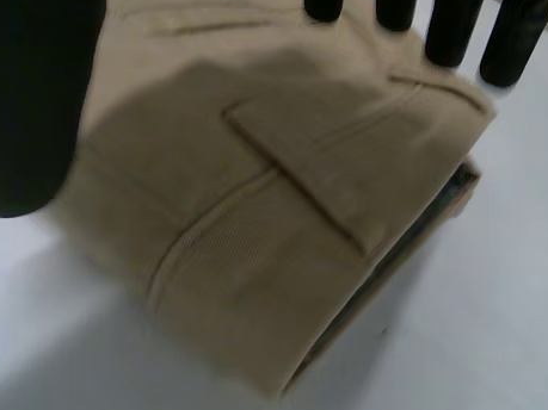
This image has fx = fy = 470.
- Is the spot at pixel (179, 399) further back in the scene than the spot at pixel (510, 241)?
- No.
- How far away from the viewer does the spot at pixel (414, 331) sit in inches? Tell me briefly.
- Around 6.2 in.
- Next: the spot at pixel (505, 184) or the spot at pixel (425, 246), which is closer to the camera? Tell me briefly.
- The spot at pixel (425, 246), it seems.
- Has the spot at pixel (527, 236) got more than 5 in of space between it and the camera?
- Yes.
